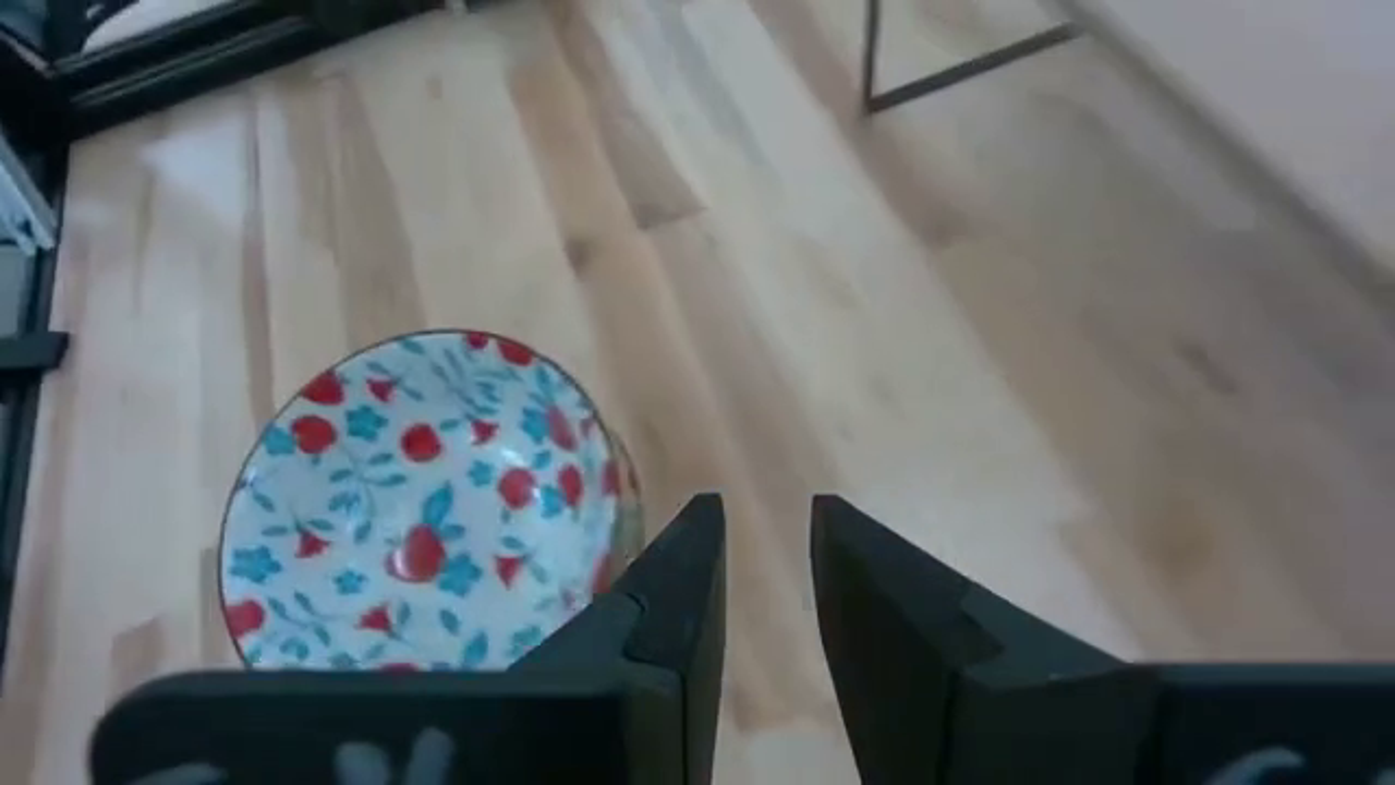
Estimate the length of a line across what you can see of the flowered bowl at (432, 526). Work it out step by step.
Actual span ~ 12.3 cm
Edges: (229, 500), (637, 500)
Span in the image = 637 - 229 = 408 px
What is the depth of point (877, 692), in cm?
7.7
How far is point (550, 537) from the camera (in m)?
0.24
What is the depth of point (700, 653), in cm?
6.7
